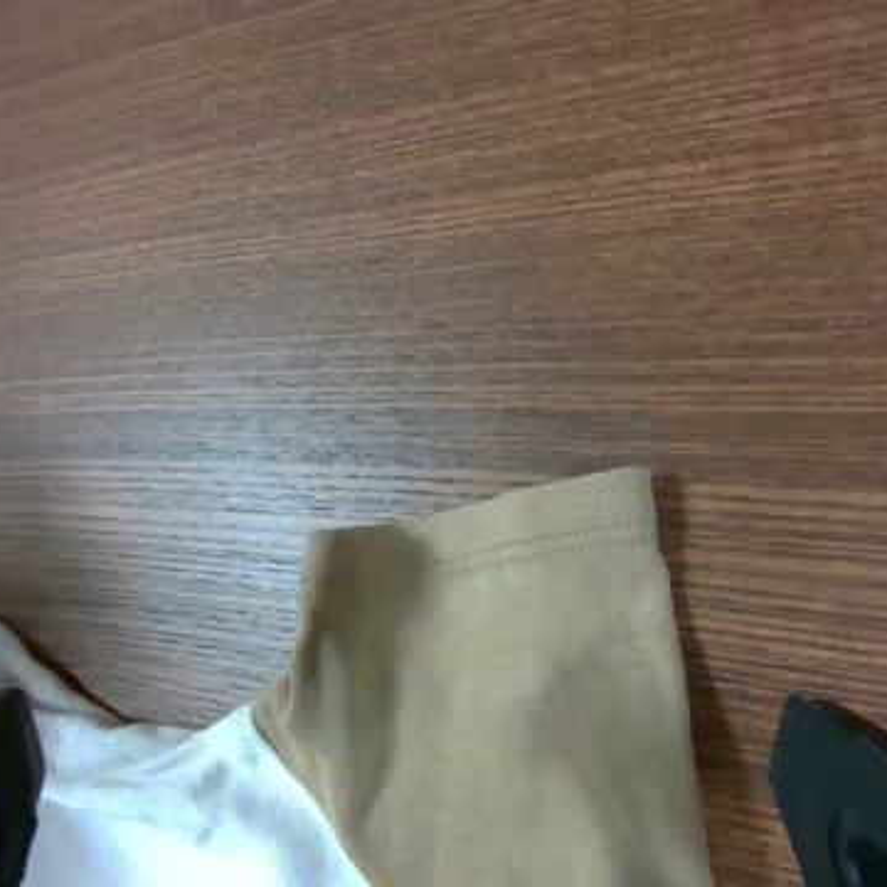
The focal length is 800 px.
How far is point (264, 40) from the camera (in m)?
0.228
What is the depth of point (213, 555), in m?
0.194
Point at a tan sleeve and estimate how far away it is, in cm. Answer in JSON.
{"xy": [474, 723], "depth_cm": 15.6}
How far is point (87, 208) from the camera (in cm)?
24.5
